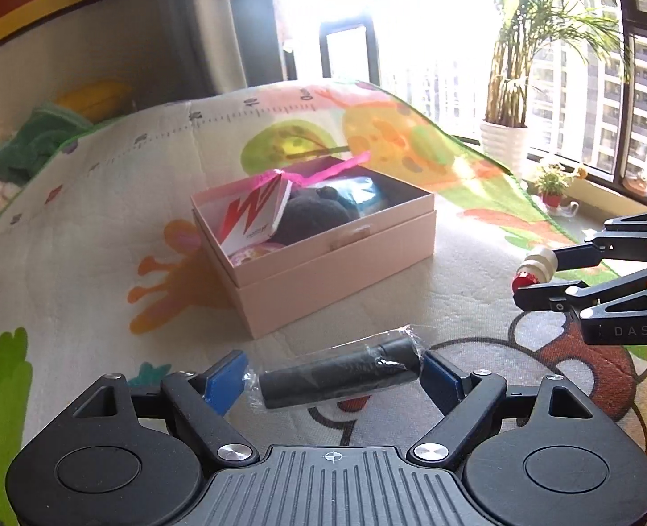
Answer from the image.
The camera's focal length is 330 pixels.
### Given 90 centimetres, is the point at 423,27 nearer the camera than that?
nope

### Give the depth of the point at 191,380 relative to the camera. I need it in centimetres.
9.8

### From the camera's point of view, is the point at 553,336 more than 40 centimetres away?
nope

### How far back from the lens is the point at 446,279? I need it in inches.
11.8

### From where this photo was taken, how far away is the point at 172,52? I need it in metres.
0.807

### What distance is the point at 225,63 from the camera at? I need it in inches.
27.6

